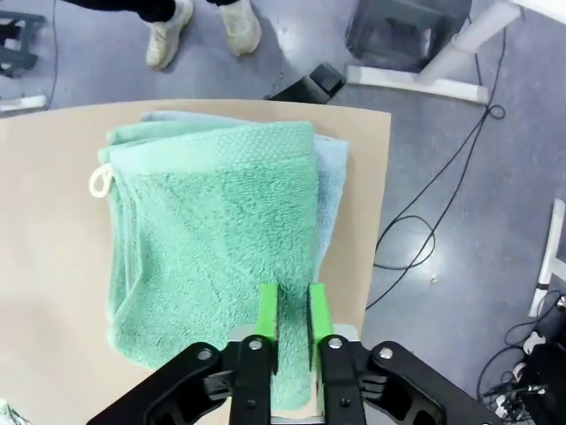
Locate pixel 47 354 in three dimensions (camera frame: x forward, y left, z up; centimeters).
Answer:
(34.3, 34.2, -19.4)

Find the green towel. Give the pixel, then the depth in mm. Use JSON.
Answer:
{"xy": [213, 240], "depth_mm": 167}

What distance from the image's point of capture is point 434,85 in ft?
3.124

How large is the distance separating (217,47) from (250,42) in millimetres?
158

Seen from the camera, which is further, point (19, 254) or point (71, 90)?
point (71, 90)

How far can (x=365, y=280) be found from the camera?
0.793 ft

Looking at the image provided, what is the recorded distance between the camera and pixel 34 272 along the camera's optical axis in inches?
12.29

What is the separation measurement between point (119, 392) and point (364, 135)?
0.394m

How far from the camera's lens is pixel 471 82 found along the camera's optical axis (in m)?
0.946

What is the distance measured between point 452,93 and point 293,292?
1.088 metres

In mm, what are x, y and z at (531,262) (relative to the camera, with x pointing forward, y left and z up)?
(1023, -1004, -173)

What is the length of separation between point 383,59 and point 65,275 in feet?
3.578

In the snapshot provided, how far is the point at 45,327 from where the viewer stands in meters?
0.329

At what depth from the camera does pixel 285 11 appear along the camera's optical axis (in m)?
0.997

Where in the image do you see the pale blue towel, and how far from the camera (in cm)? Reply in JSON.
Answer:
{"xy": [332, 189], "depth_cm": 20.5}

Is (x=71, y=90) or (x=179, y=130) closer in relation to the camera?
(x=179, y=130)

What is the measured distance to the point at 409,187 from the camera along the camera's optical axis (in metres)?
1.065

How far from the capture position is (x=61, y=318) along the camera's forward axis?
0.316 m

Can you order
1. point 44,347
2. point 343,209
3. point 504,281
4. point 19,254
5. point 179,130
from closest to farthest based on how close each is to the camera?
point 179,130 → point 343,209 → point 19,254 → point 44,347 → point 504,281
